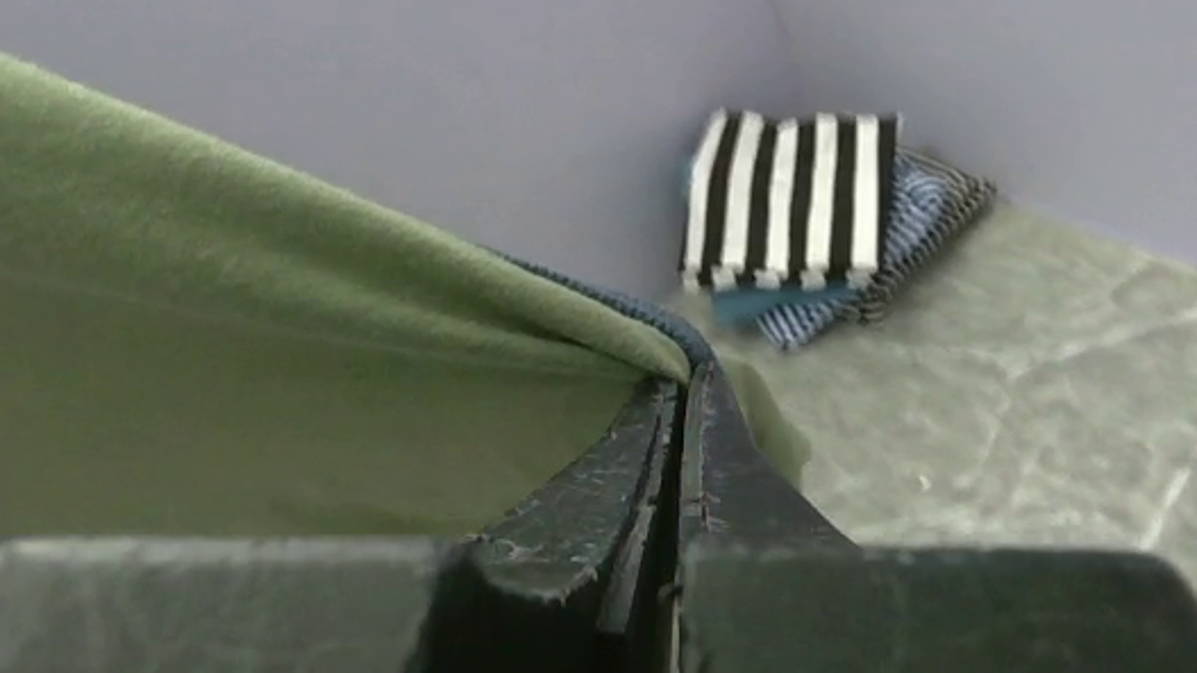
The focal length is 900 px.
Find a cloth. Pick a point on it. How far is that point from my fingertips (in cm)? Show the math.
Where the fingertips would meet: at (688, 386), depth ≈ 14.9 cm
Cloth: at (789, 194), depth ≈ 78.5 cm
Forward = object depth - fingertip depth = 78.5 - 14.9 = 63.6 cm
Right of the fingertips ≈ 6.6 cm
Down from the fingertips ≈ -8.9 cm
Distance = sqrt(forward^2 + right^2 + down^2) = sqrt(63.6^2 + 6.6^2 + (-8.9)^2) = 64.6 cm
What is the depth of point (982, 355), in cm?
71.1
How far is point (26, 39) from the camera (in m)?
0.541
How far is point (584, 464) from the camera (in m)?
0.100
